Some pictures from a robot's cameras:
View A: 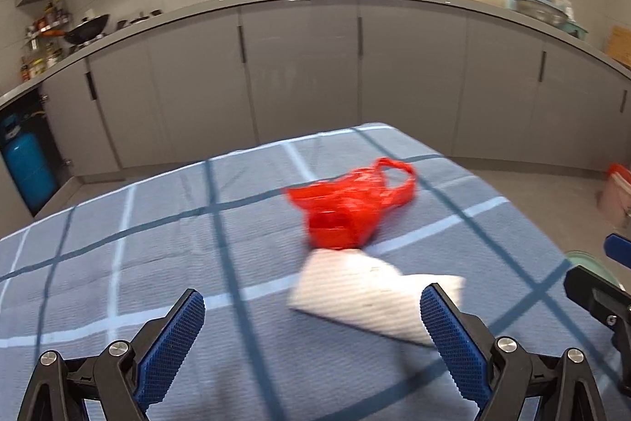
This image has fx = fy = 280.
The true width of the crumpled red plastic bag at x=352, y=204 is six centimetres.
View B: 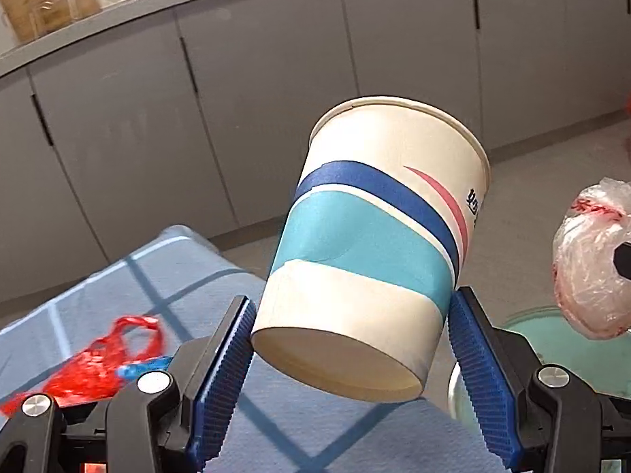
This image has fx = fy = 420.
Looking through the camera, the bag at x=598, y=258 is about twenty centimetres away.
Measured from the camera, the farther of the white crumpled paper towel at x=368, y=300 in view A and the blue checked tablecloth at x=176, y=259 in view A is the blue checked tablecloth.
